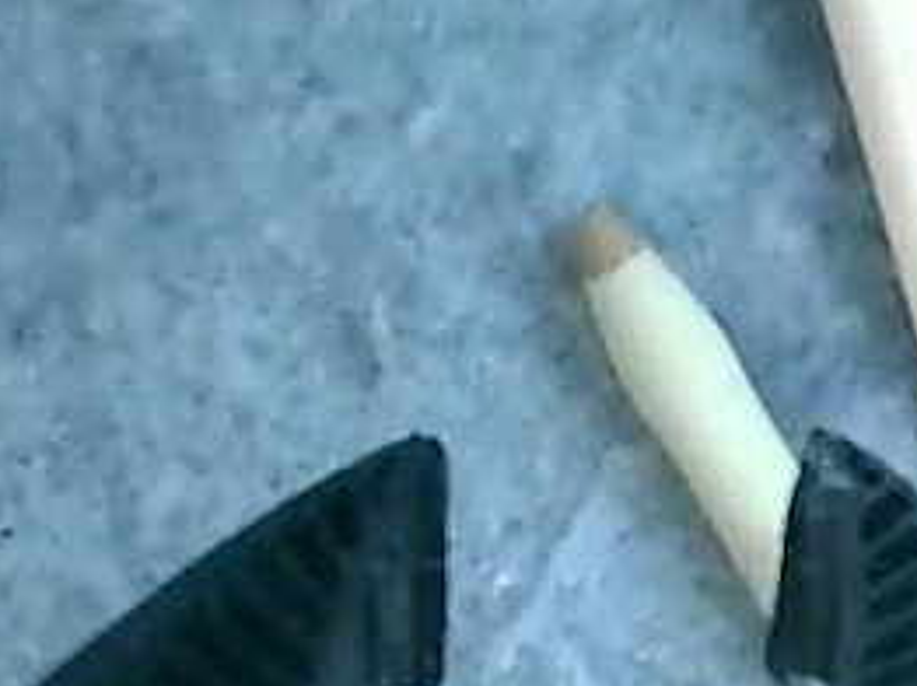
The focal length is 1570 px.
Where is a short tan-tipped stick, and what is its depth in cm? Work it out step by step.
Position in the image: (680, 383)
Opposite edges: (651, 429), (744, 372)
Size in the image = √((744 − 651)² + (429 − 372)²) = 109 px
Real size ≈ 1.1 cm
Depth = focal length × real size / size in the image = 1570 × 1.1 / 109 = 15.8 cm
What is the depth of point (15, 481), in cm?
15.8
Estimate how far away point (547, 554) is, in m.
0.163
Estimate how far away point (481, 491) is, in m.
0.161
